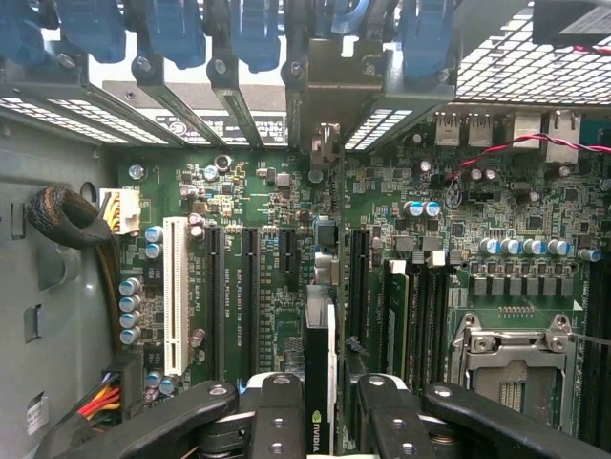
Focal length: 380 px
**Question:** Tell me the distance from the camera to the green motherboard @ column 248, row 192. Measure in centimeters. Return JSON.
**Answer:** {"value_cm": 21}

**Question:** Has the processor socket @ column 516, row 354 got more than 12 centimeters of space between it and the camera? Return JSON.
**Answer:** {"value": true}

**Question:** is the gpu @ column 323, row 288 behind the surface at column 422, row 116 depth-wise
Return JSON.
**Answer:** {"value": true}

**Question:** How far does the camera sit from the surface at column 463, row 336, in centimeters? Return JSON.
**Answer:** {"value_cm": 22}

**Question:** From this vantage point, how far off is the surface at column 484, row 387, in centimeters? Return JSON.
**Answer:** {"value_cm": 22}

**Question:** Find the depth of the surface at column 487, row 257. Measure in centimeters. Return JSON.
**Answer:** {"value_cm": 22}

**Question:** Checking: how far is the surface at column 565, row 211 from my camera right now, in centimeters? Return JSON.
**Answer:** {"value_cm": 22}

**Question:** Depth reading at the surface at column 470, row 321, in centimeters? Return JSON.
**Answer:** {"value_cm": 22}

